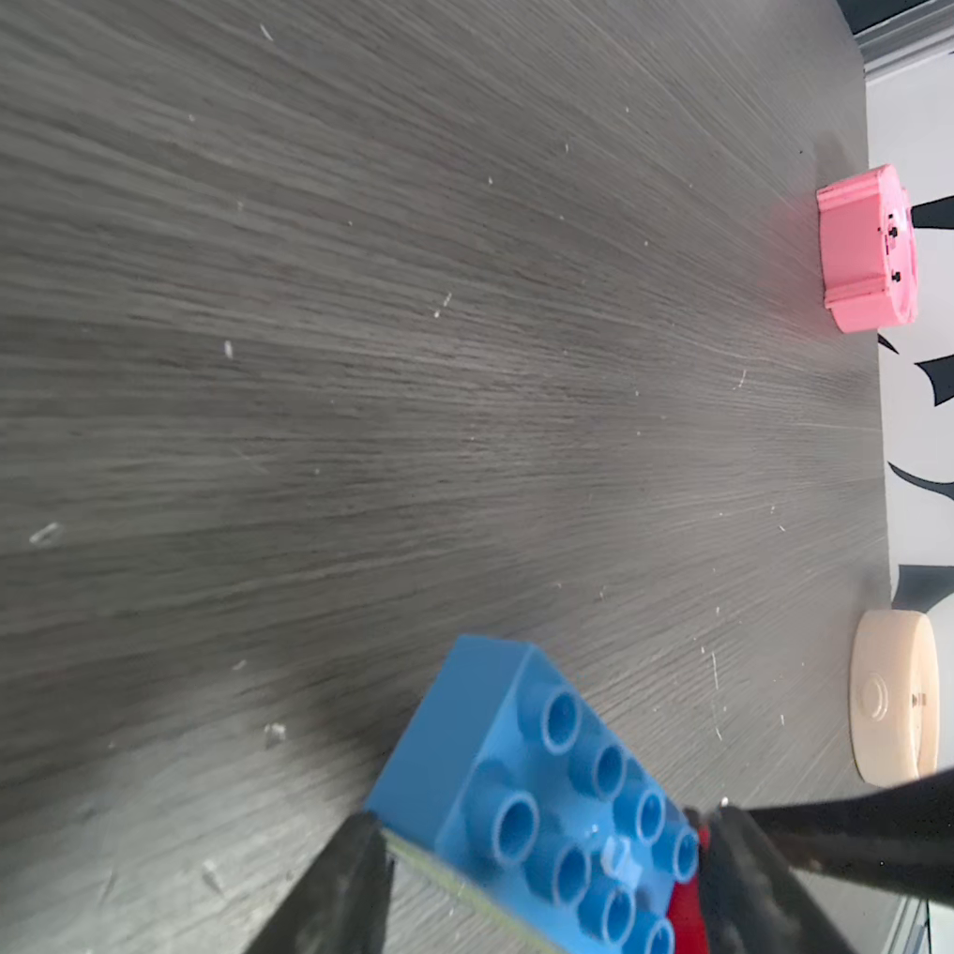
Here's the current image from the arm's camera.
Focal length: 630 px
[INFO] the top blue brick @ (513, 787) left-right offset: 0.003 m left.
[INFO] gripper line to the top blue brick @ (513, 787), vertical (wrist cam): 0.016 m up.
